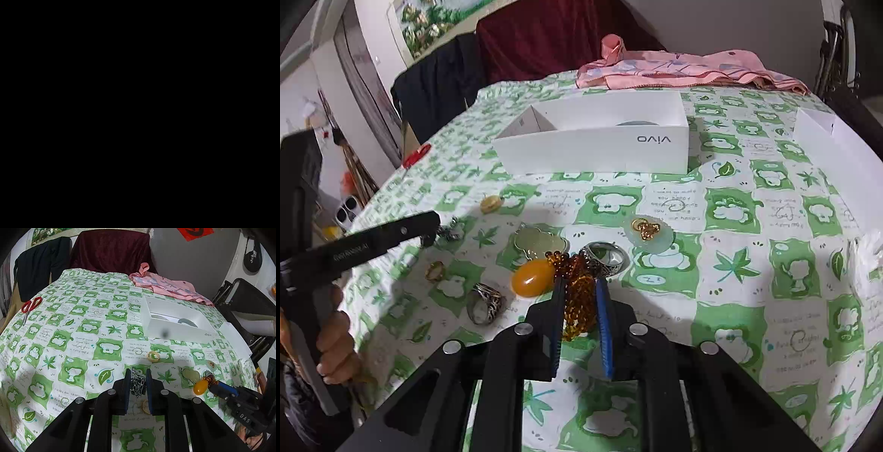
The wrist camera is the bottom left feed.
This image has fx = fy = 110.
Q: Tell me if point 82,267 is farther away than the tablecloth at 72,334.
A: yes
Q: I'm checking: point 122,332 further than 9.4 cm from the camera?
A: yes
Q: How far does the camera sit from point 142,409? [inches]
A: 4.6
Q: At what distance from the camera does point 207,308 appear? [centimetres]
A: 46.7
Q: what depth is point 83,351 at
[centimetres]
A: 15.0
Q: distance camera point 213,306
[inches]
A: 21.1
